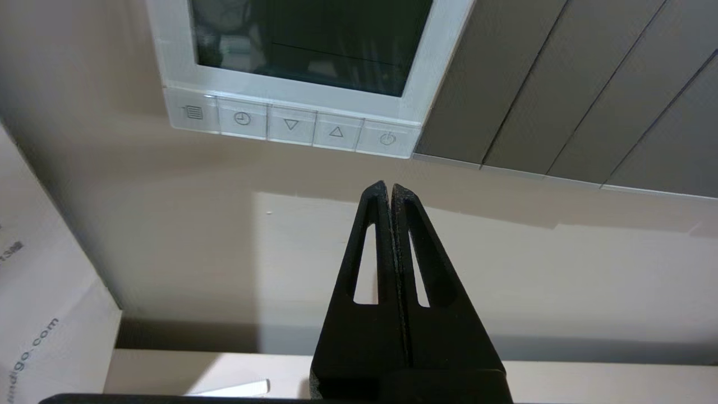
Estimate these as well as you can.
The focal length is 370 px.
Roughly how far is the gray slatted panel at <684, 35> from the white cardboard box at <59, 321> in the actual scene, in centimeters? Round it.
28
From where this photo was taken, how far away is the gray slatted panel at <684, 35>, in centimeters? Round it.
11
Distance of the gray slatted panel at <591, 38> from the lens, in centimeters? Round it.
11
